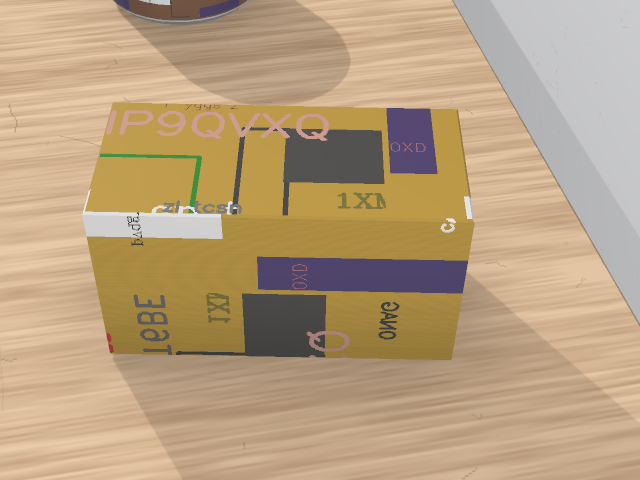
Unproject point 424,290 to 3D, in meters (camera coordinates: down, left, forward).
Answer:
(0.018, -0.036, 0.346)

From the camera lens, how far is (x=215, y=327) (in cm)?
36.1

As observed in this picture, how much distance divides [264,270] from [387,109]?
3.04 inches

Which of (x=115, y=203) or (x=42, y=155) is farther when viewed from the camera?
(x=42, y=155)

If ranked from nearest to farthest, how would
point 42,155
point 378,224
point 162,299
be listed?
1. point 378,224
2. point 162,299
3. point 42,155

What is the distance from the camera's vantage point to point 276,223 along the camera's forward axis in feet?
1.067

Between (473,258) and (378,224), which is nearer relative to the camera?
(378,224)

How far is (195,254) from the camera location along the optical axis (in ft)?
1.100

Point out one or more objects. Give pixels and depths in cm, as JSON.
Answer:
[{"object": "box", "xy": [280, 230], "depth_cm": 32.7}]

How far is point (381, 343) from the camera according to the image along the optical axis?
1.201 feet

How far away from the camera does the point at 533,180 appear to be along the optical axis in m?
0.449

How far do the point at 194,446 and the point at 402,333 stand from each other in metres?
0.084

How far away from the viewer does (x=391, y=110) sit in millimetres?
366

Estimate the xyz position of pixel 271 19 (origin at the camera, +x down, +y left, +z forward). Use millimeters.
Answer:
(-120, 26, 543)

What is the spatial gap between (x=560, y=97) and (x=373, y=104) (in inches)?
4.87

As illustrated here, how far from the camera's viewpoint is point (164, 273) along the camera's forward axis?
1.122 ft

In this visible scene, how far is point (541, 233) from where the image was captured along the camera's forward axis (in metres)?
0.424
